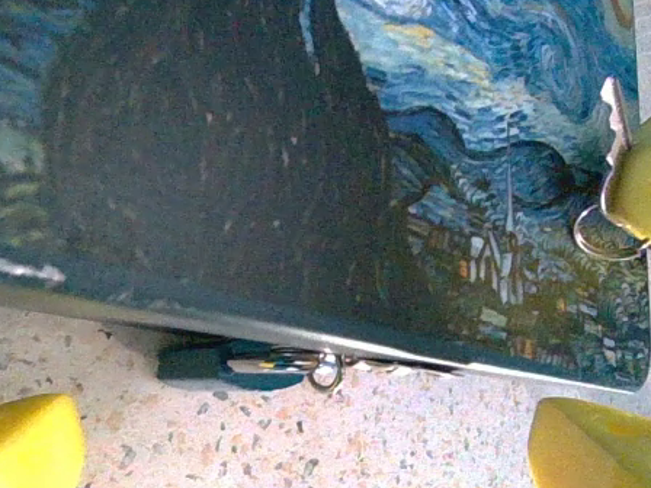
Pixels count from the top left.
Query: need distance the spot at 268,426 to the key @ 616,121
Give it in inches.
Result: 4.3 in.
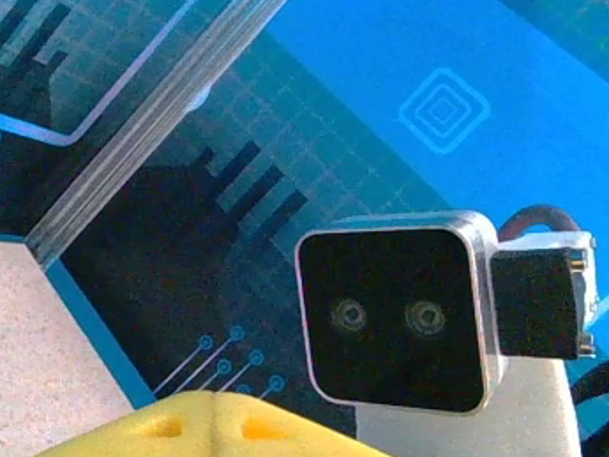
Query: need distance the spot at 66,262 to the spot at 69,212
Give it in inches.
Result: 3.0 in.
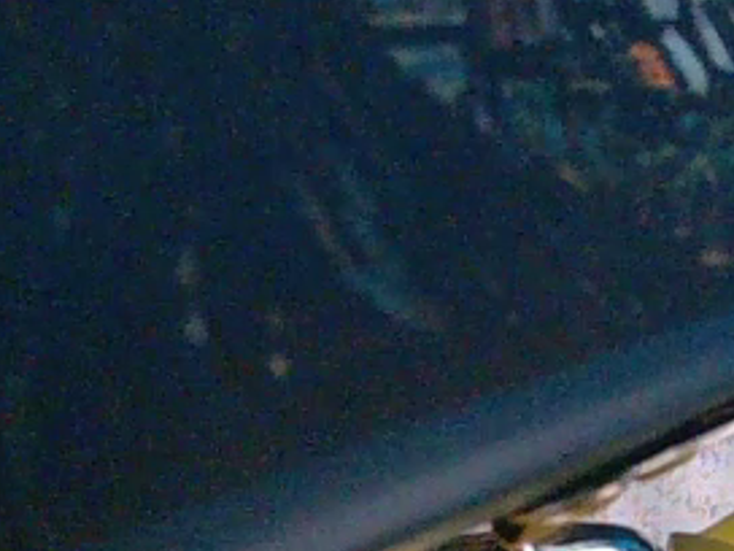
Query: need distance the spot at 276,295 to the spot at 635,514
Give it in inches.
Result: 8.1 in.
